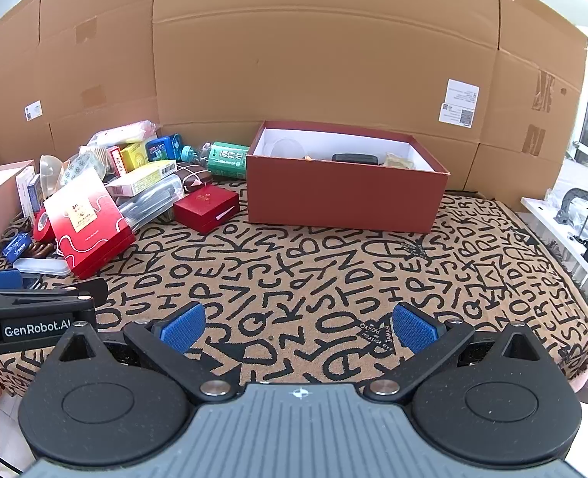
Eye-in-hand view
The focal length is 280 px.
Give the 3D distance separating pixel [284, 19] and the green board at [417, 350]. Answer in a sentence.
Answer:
The camera can't see the green board from here.
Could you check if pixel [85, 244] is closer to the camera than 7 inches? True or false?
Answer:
False.
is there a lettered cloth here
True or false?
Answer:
True.
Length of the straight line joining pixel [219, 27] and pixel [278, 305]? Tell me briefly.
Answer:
Around 19 inches.
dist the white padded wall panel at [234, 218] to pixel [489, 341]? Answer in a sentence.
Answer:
I can't see the white padded wall panel here.
